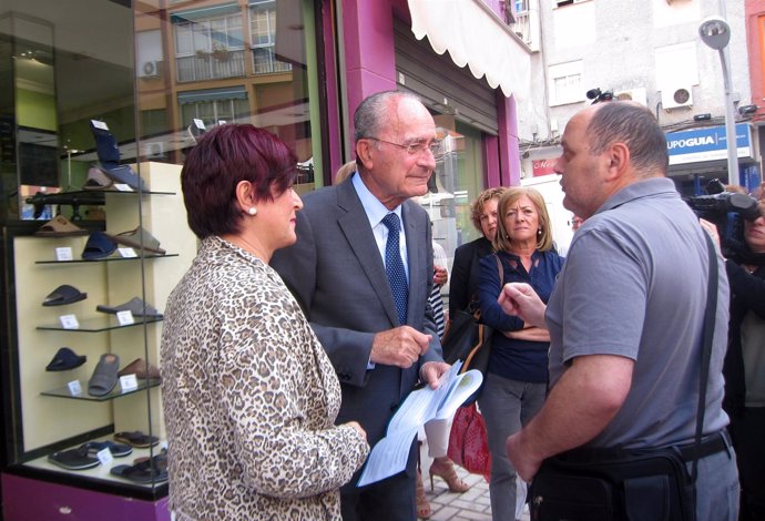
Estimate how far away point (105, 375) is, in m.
3.484
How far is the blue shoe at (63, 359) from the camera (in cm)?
358.0
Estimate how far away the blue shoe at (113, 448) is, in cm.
341.6
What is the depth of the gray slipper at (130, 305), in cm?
341.2
